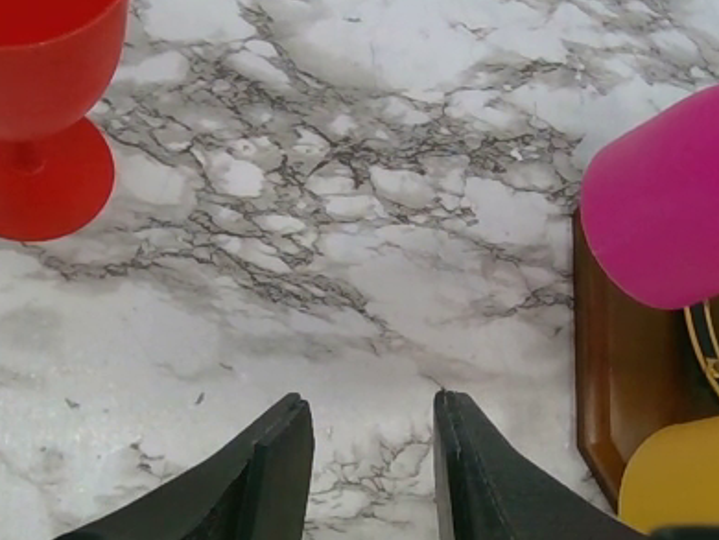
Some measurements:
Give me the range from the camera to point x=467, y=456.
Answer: Approx. 10.2 centimeters
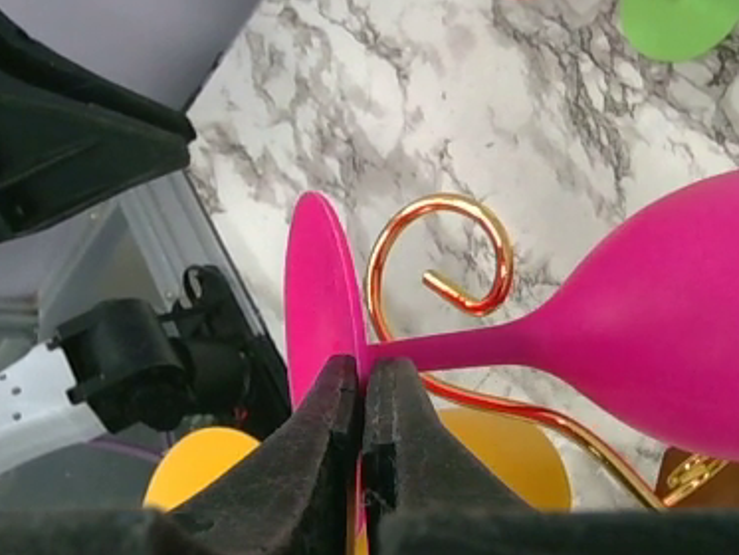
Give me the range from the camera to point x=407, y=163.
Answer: Approx. 56.1 centimeters
